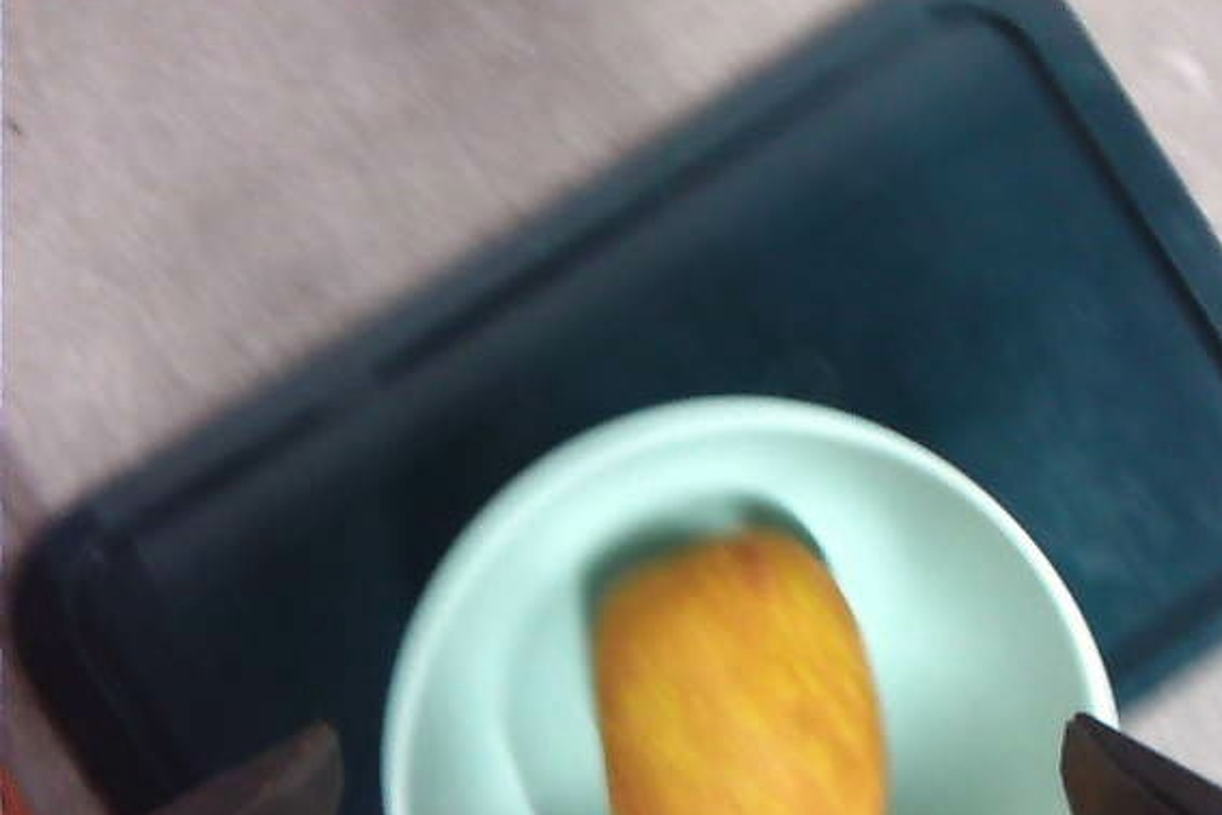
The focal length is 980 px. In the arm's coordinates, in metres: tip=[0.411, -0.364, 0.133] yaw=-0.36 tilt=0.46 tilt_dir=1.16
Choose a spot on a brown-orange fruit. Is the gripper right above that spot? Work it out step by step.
Brown-orange fruit: pixel (740, 727)
Where the gripper would land: (704, 704)
Offset right in the picture ~ 0.007 m
Offset up in the picture ~ -0.004 m
Picture right, in the arm's axes = (cos(yaw), sin(yaw)) = (cos(-0.36), sin(-0.36)) = (0.936, -0.352)
Picture up, in the arm's axes = (-sin(yaw), cos(yaw)) = (0.352, 0.936)
Move = offset right * picture right + offset up * picture up = 0.007 * (0.936, -0.352) + (-0.004) * (0.352, 0.936) = (0.005, -0.006) m
New position = tip + move = (0.411, -0.364) + (0.005, -0.006) = (0.416, -0.370) m
Length of the move = sqrt(0.005**2 + (-0.006)**2) = 0.008 m
Lined up (within 0.02 m)? 0.008 < 0.02, so yes
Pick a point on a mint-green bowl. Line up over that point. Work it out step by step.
Mint-green bowl: pixel (979, 589)
Where the gripper would land: (704, 704)
Offset right in the picture ~ 0.052 m
Offset up in the picture ~ 0.021 m
Picture right, in the arm's axes = (cos(yaw), sin(yaw)) = (cos(-0.36), sin(-0.36)) = (0.936, -0.352)
Picture up, in the arm's axes = (-sin(yaw), cos(yaw)) = (0.352, 0.936)
Move = offset right * picture right + offset up * picture up = 0.052 * (0.936, -0.352) + 0.021 * (0.352, 0.936) = (0.056, 0.001) m
New position = tip + move = (0.411, -0.364) + (0.056, 0.001) = (0.467, -0.363) m
Length of the move = sqrt(0.056**2 + 0.001**2) = 0.056 m
Already lined up (within 0.02 m)? 0.056 >= 0.02, so no
